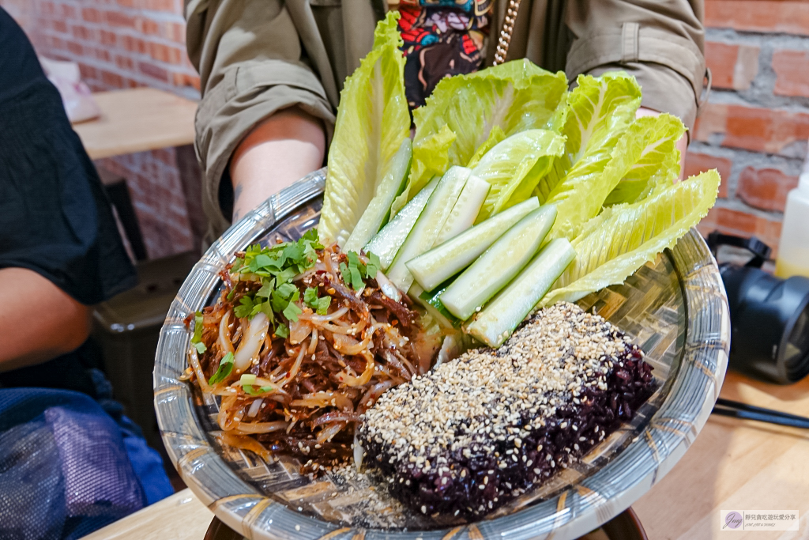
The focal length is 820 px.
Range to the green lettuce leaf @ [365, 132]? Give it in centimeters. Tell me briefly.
About 48 cm from the camera.

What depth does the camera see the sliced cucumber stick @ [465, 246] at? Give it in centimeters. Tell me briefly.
41 cm or so.

